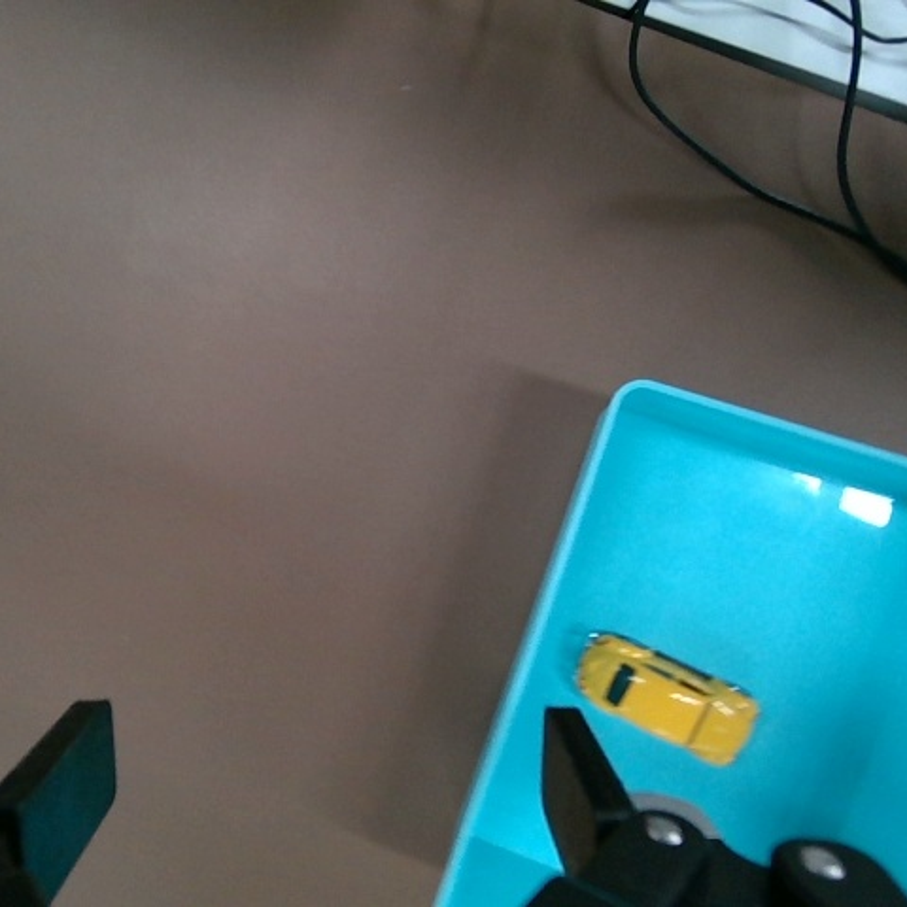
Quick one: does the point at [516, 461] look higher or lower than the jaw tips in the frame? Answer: Higher.
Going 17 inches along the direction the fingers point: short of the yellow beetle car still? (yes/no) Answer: No.
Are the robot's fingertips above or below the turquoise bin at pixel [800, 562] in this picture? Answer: Below.
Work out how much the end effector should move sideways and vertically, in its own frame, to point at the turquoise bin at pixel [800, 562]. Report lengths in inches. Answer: 10.5 inches to the right, 1.4 inches down.
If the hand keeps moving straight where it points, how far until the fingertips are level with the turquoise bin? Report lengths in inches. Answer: 10.7 inches.
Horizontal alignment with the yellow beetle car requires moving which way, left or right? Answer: Right.
